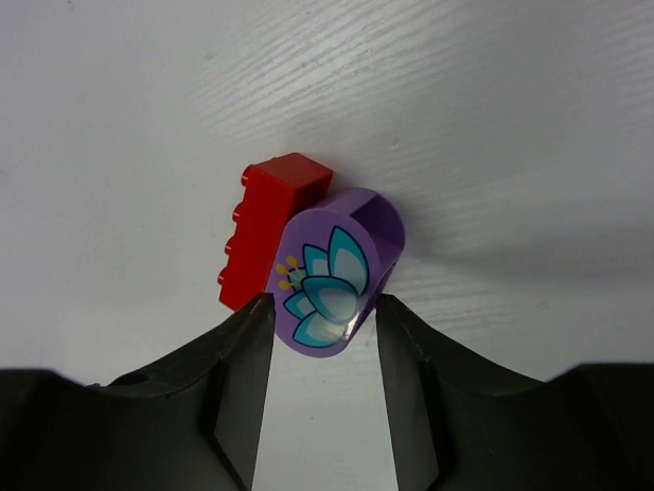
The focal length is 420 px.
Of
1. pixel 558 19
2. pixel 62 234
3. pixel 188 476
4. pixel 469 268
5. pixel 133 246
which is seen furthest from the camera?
pixel 62 234

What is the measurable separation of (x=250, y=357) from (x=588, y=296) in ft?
0.372

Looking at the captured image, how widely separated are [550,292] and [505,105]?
2.59 inches

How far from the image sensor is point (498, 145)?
136 mm

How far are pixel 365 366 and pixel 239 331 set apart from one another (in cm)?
10.2

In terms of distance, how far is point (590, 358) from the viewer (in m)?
0.147

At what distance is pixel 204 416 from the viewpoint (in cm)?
7.1

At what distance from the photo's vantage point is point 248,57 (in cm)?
16.4

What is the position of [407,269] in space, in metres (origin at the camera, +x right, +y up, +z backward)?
(0.032, -0.010, -0.166)

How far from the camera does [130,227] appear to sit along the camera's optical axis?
231mm

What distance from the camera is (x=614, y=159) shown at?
124mm

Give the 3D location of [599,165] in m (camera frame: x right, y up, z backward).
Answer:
(0.083, 0.024, -0.126)

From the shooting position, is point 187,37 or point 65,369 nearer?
point 187,37

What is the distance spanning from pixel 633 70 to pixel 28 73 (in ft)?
0.902

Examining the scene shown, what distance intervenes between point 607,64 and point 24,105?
280mm

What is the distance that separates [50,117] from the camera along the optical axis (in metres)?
0.229

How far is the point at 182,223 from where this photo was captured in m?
0.211

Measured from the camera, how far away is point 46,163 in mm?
245

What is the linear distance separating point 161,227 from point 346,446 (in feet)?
0.493

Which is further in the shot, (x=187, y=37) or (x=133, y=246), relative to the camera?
(x=133, y=246)

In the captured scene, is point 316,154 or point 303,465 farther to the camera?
point 303,465

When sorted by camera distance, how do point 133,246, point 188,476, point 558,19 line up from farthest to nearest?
point 133,246
point 558,19
point 188,476

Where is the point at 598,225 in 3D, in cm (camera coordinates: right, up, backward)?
(8.6, 0.6, -13.2)
